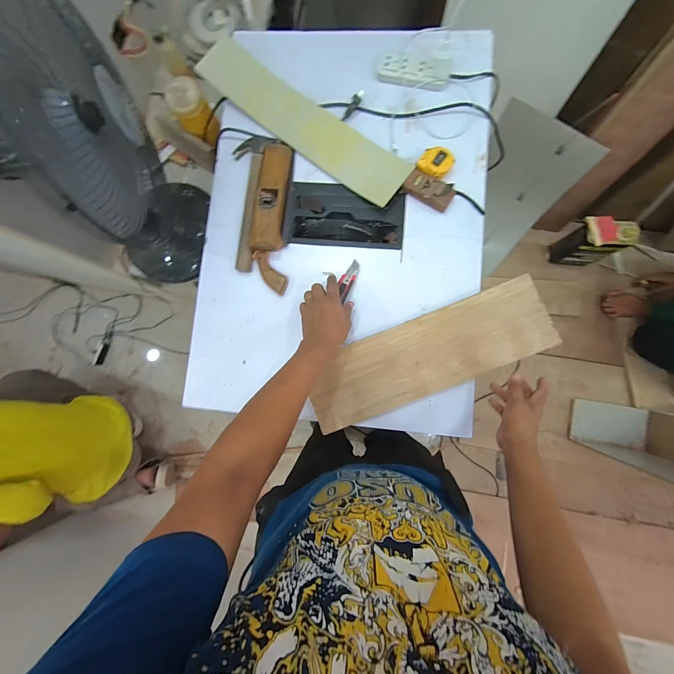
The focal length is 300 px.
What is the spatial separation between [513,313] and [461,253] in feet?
0.53

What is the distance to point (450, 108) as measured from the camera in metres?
0.65

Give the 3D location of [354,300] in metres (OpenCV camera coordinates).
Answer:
(0.038, -0.078, 0.648)

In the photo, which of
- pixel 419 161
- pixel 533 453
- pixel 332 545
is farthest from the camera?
pixel 419 161

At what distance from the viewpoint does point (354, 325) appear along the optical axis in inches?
25.39

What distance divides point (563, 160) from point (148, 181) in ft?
4.22

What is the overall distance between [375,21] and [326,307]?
113.1 centimetres

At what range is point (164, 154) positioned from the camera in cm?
88.2

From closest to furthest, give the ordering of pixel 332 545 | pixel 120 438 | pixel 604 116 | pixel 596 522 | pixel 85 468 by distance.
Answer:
pixel 332 545 → pixel 604 116 → pixel 85 468 → pixel 120 438 → pixel 596 522

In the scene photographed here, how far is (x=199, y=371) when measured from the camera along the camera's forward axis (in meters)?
0.66

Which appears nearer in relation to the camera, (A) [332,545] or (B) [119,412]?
(A) [332,545]

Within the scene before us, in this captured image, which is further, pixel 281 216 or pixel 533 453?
pixel 281 216

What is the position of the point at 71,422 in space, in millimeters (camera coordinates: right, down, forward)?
(-935, 301, 1069)

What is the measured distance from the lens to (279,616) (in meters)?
0.20

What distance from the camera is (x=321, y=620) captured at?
198 millimetres

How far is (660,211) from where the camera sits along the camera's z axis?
1202 mm

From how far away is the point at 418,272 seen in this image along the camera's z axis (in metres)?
0.65

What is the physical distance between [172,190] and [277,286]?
48.5 cm

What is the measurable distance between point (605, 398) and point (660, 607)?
2.878 ft

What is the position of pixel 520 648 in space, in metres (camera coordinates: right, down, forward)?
(0.124, 0.210, 0.204)

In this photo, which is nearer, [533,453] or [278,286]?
[533,453]

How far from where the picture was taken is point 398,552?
0.905 feet

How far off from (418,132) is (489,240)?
0.85 meters
